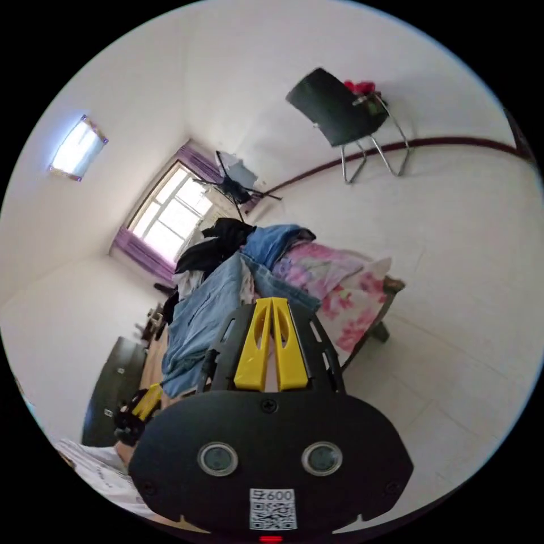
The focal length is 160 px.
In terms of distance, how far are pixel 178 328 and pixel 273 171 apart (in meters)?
3.276

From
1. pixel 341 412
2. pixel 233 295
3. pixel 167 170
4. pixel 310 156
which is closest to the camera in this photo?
pixel 341 412

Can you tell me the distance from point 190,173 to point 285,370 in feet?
14.790

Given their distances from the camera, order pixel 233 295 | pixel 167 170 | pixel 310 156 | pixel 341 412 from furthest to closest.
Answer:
pixel 167 170, pixel 310 156, pixel 233 295, pixel 341 412

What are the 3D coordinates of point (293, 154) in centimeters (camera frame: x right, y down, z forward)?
(33.0, -198.0, 206.5)

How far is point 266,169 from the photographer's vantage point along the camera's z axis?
2.764 meters

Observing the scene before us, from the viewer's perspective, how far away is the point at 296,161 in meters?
2.189

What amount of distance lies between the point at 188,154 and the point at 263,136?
7.225 feet

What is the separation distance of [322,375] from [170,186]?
454.4cm

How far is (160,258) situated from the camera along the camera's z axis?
10.714 ft

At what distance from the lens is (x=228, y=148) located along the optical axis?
257.5 cm

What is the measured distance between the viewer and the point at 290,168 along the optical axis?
2.390m

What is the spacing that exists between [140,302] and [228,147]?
3.617 meters

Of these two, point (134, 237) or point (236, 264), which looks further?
point (134, 237)

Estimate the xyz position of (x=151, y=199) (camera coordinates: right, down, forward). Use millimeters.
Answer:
(-2912, -1972, 2915)

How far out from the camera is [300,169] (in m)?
2.321

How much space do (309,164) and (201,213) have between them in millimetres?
2761

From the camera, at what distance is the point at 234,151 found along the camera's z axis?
2.596 meters

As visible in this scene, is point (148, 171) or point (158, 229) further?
point (158, 229)

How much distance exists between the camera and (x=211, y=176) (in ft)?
10.398

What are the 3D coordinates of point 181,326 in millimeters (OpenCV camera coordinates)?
(-247, 120, 386)

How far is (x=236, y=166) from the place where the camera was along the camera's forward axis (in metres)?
2.373

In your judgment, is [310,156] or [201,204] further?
[201,204]
